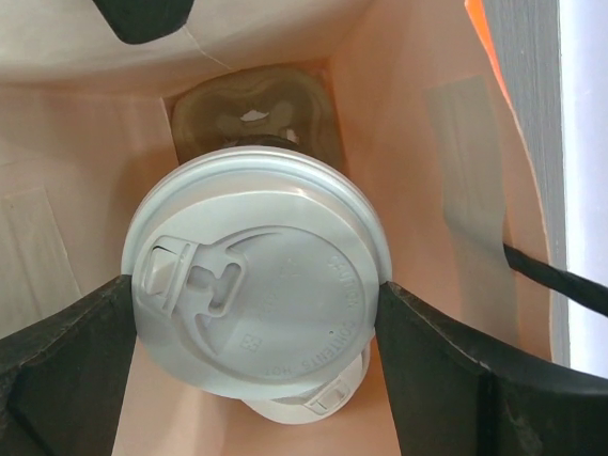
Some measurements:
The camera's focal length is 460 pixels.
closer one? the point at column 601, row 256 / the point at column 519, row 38 The point at column 519, row 38.
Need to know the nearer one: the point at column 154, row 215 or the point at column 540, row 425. The point at column 540, row 425.
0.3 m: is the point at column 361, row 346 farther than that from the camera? Nope.
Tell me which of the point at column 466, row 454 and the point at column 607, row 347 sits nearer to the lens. The point at column 466, row 454.
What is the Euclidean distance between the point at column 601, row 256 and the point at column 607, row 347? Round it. 0.13 m.
